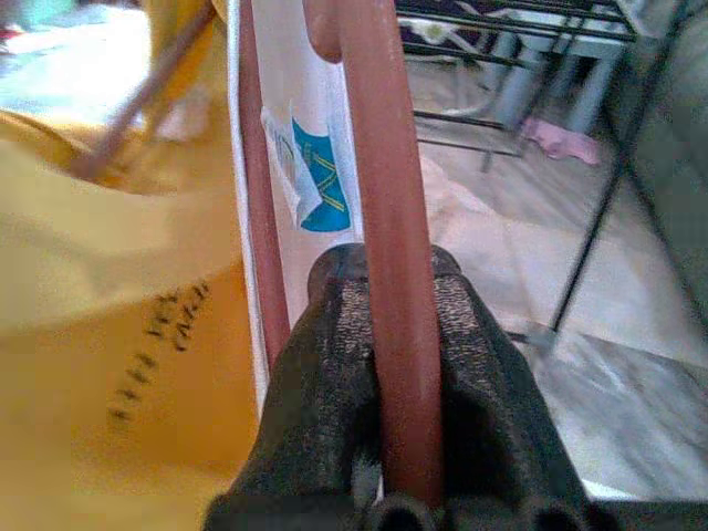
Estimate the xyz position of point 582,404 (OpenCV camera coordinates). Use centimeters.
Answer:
(43.8, 26.9, 85.1)

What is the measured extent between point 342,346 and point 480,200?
1.196m

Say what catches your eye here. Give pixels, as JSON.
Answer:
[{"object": "white garment", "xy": [293, 166]}]

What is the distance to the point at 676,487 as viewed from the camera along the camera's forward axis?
76.2cm

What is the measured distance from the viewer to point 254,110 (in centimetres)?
13.2

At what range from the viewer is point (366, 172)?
61 mm

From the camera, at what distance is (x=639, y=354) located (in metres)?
0.919

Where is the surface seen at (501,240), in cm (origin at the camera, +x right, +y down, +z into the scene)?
(37.0, -5.2, 110.5)

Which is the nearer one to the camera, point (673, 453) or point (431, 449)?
point (431, 449)

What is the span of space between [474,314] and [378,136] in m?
0.029

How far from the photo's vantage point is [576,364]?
89.8cm

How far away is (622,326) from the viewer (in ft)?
3.145

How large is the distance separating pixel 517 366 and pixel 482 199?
1.196 metres

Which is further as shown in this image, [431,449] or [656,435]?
[656,435]

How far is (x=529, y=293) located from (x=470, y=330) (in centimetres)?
101.9

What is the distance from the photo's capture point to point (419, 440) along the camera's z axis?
6.0 centimetres

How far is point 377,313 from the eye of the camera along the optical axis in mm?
60
